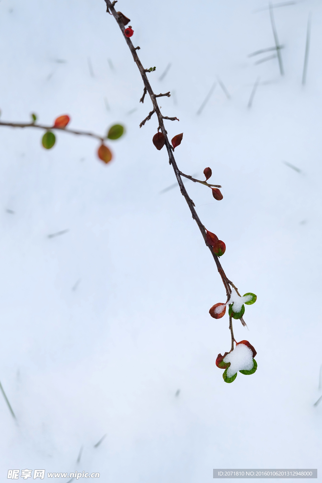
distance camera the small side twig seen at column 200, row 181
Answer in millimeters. From where the picture was taken, the small side twig seen at column 200, row 181 is about 218 mm away.
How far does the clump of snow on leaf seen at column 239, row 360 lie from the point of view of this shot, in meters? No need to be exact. From the lens, the clump of snow on leaf seen at column 239, row 360 is about 0.23 m away.
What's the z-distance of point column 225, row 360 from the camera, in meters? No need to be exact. From where the picture was taken, point column 225, row 360 is about 0.23 m away.
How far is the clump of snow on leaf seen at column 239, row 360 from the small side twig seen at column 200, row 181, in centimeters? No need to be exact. The distance of the clump of snow on leaf seen at column 239, row 360 from the small side twig seen at column 200, row 181 is about 10 cm.
